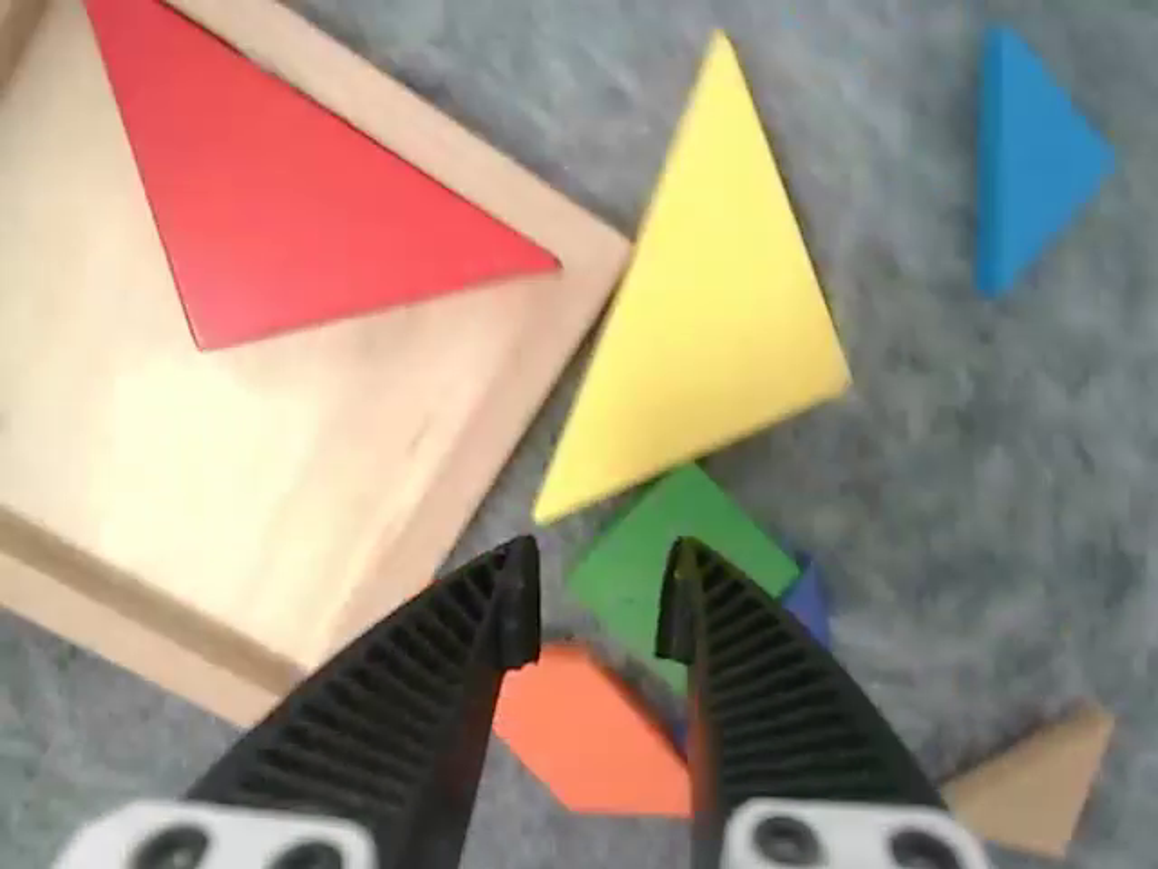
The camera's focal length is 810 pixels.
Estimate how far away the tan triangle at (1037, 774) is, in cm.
17.8
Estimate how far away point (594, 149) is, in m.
0.159
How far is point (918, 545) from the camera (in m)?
0.175
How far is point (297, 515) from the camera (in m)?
0.165
